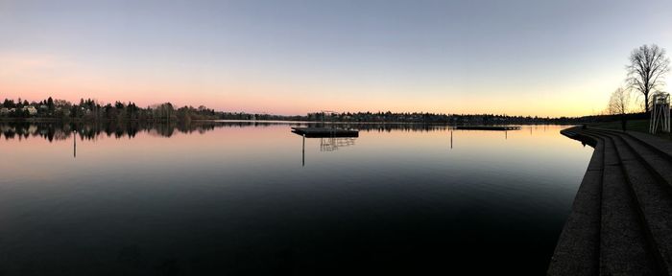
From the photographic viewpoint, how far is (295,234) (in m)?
11.3

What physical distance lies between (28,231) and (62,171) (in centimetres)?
1662

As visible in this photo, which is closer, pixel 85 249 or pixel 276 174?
pixel 85 249

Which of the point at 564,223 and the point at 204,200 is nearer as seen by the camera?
the point at 564,223

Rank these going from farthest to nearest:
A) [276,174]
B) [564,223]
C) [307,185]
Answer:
[276,174] > [307,185] > [564,223]

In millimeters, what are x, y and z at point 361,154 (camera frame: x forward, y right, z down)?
(37438, 2973, 1963)

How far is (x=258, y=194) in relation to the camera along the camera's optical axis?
1758 cm

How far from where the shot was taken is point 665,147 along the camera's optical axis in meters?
19.8

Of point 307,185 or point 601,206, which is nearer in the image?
point 601,206

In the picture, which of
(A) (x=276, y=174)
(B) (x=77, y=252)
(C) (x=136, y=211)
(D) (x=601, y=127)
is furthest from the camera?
(D) (x=601, y=127)

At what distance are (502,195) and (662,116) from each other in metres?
35.8

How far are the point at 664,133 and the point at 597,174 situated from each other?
71.4ft

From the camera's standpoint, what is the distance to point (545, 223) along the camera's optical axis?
12.5 m

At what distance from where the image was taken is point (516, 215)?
1369 cm

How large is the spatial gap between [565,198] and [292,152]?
94.2ft

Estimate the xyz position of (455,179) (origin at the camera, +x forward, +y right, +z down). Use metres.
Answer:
(22.06, 8.23, 2.88)

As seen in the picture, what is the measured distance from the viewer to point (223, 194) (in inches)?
690

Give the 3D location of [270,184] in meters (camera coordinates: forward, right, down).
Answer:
(20.33, -4.17, 2.95)

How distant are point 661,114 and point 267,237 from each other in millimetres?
46495

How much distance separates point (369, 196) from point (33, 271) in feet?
42.7

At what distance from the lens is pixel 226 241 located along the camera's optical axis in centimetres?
1054

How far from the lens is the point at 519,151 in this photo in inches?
1655

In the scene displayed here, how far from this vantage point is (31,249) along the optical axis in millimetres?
9789
